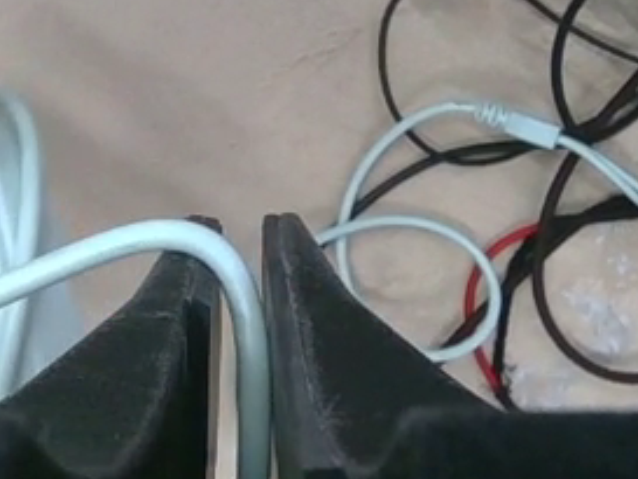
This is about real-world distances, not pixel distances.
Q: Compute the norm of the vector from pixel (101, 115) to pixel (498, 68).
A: 5.8in
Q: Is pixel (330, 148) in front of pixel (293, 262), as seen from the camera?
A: no
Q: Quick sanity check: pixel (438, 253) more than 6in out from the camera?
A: yes
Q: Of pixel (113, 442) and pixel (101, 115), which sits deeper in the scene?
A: I think pixel (101, 115).
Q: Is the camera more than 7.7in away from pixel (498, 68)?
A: yes
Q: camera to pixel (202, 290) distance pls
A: About 4.4in.
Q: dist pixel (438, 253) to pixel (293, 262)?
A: Straight line: 10.6in.
